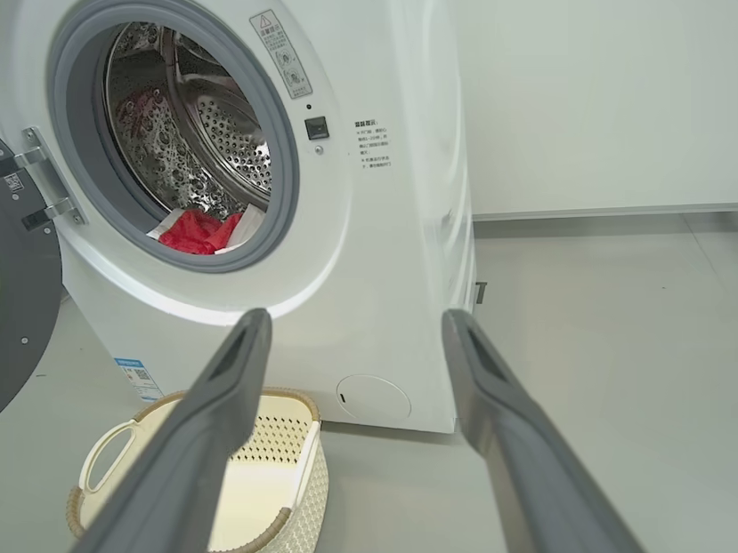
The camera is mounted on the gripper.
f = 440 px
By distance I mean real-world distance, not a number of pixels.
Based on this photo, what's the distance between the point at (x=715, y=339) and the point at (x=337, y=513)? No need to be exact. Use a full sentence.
The Euclidean distance from the point at (x=715, y=339) to the point at (x=337, y=513) measures 62 cm.
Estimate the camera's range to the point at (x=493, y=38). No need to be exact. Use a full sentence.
The point at (x=493, y=38) has a depth from the camera of 81 cm.
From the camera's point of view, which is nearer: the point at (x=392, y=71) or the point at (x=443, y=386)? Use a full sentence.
In the depth comparison of the point at (x=392, y=71) and the point at (x=443, y=386), the closer one is the point at (x=392, y=71).
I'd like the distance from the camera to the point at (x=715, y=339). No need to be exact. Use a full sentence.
The point at (x=715, y=339) has a depth from the camera of 70 cm.
